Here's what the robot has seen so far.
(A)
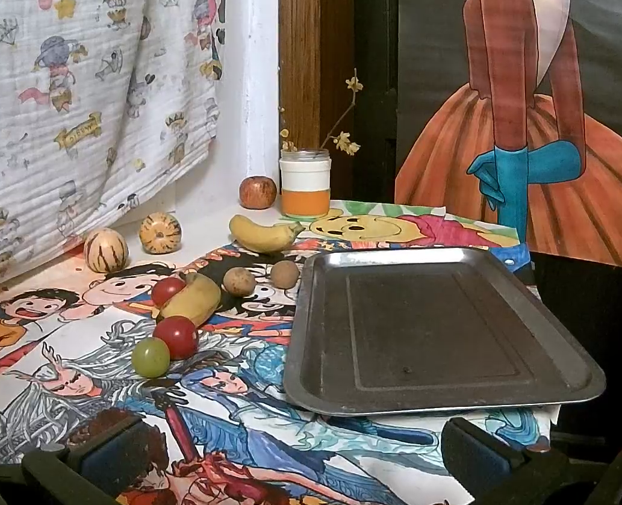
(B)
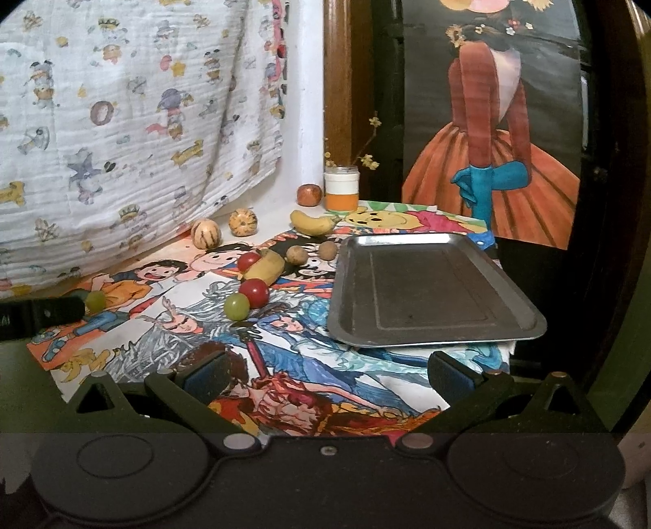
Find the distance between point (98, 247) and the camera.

31.6 cm

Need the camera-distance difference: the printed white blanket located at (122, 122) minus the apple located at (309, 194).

-45.2 cm

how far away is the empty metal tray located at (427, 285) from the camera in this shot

34.4 cm

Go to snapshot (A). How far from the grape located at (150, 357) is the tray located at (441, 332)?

21.3 cm

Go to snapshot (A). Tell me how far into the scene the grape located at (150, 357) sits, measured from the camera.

26.4 cm

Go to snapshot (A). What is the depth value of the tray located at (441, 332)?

33.5 cm

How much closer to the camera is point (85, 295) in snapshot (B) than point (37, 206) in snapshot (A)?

10.2 cm

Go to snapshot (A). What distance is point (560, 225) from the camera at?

87.3 cm

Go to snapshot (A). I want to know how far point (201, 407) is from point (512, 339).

23.2 cm

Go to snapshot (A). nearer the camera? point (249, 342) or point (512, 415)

point (512, 415)

